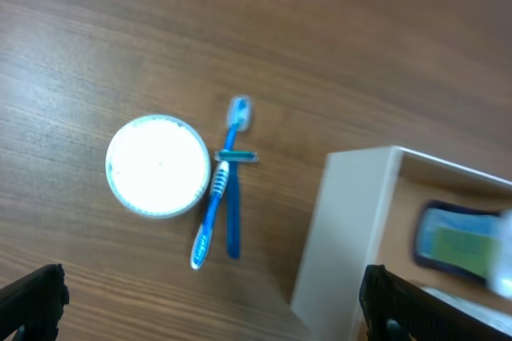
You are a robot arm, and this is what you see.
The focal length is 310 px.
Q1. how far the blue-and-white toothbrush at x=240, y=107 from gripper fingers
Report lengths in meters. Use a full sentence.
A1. The Euclidean distance from the gripper fingertips to the blue-and-white toothbrush at x=240, y=107 is 0.242 m.

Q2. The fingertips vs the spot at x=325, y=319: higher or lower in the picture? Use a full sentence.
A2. The fingertips are higher in the picture.

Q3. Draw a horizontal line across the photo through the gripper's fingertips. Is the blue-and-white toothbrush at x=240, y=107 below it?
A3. No.

